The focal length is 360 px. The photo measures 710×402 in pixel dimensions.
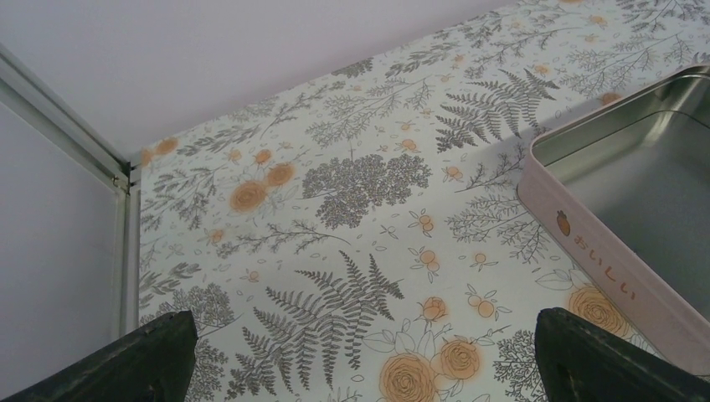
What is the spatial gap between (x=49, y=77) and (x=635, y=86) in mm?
618

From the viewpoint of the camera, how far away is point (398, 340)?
27.2 centimetres

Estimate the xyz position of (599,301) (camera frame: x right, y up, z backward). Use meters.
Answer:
(0.176, -0.074, -0.260)

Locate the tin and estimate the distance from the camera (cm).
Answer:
(604, 268), 24.9 cm

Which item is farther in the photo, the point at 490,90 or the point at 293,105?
the point at 293,105

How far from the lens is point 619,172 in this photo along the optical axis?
1.040 ft

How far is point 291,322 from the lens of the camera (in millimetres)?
295

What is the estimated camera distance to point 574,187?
318mm

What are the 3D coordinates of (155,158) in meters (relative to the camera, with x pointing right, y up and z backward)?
(-0.249, 0.051, -0.446)

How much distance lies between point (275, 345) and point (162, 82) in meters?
0.34

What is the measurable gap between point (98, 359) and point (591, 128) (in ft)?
1.18

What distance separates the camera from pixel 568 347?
0.261ft

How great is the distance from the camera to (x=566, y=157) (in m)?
0.33

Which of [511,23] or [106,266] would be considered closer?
[106,266]

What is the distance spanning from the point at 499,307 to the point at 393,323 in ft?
0.26

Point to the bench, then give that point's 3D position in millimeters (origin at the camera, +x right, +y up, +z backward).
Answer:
[334, 251], at (-20, -46, -325)

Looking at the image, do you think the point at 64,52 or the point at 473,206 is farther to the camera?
the point at 64,52

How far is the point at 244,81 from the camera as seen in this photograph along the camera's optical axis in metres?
0.47

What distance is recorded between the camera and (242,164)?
410 mm
